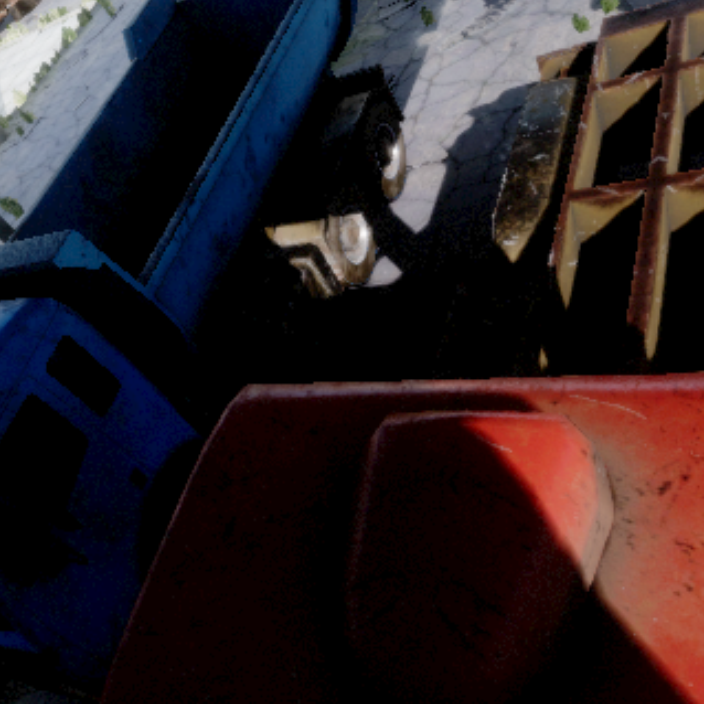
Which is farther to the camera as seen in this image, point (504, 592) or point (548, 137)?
point (548, 137)

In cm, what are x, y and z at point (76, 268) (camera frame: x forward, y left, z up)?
(528, 211, 62)

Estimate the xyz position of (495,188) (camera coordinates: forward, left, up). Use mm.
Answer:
(9583, -1774, 2019)

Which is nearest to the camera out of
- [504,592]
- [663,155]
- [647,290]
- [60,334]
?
[504,592]

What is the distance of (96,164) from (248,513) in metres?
7.27

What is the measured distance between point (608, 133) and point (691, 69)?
893 mm

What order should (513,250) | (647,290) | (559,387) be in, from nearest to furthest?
1. (559,387)
2. (647,290)
3. (513,250)

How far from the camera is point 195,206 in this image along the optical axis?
646cm

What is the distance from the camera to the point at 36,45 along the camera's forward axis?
85.1 ft

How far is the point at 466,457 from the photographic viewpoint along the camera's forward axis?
7.24 feet

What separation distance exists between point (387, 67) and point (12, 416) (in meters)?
10.2

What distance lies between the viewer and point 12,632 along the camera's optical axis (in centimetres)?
460

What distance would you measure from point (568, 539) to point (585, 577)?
15cm

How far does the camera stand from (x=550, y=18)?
11614mm

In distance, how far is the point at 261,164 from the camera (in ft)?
25.4

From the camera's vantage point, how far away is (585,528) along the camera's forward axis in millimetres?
2046

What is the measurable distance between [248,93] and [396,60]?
6371 millimetres

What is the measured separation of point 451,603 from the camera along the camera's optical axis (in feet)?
6.31

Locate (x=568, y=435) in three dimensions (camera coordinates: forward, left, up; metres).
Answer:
(2.16, -0.63, -0.26)

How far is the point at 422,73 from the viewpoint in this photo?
12272 mm

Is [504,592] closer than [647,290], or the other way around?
[504,592]

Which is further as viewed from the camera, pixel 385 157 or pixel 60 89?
pixel 60 89

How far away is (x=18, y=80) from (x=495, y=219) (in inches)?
895
